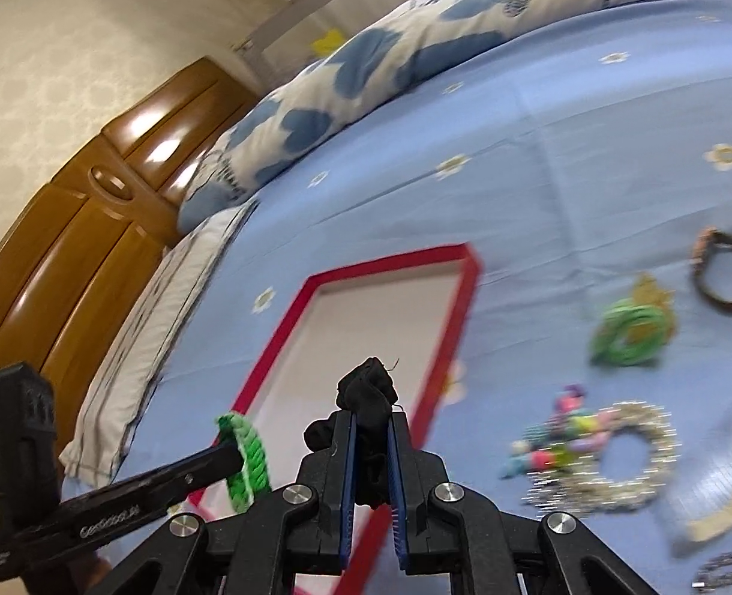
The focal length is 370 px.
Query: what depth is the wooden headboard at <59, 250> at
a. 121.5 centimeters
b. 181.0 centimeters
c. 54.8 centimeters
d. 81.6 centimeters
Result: d.
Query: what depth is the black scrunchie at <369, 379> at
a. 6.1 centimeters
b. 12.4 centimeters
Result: b.
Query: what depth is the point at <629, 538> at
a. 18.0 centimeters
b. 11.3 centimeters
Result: b.
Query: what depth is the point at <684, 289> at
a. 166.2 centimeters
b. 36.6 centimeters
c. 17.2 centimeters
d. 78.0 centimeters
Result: c.
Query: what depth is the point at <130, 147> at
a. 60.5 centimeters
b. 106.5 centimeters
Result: b.
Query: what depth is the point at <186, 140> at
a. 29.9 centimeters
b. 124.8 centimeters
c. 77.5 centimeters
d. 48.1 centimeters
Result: b.
